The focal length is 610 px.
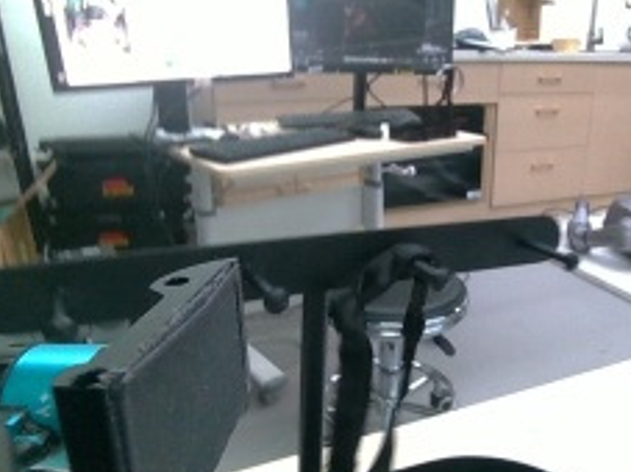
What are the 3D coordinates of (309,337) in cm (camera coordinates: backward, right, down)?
(-27.6, -0.2, 4.6)

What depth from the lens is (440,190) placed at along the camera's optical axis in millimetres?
2905

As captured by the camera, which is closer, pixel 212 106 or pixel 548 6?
pixel 212 106

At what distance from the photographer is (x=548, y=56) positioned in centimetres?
284.2

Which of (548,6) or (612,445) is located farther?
(548,6)

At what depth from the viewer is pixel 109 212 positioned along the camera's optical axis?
266.1cm

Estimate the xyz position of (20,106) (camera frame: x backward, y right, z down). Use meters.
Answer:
(-2.797, -1.209, -0.536)

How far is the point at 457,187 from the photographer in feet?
9.61

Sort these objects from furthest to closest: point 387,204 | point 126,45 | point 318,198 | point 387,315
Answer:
point 387,204, point 318,198, point 126,45, point 387,315

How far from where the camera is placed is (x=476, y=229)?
0.28 meters

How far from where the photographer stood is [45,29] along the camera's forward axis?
141.1 cm

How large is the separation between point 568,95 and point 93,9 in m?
2.31

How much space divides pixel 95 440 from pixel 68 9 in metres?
1.53

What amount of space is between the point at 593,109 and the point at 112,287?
3239mm

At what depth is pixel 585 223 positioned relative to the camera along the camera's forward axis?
2.58 metres

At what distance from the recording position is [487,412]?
0.45m

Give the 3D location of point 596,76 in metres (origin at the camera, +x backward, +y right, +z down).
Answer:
(-2.956, 1.443, -0.831)

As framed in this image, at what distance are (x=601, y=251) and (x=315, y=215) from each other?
4.303 ft

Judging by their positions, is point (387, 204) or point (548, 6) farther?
point (548, 6)

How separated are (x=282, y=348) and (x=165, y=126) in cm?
73.7

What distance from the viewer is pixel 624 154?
314.6 cm

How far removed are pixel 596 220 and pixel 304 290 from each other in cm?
295.3

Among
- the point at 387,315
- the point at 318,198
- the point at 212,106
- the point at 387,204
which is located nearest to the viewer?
the point at 387,315
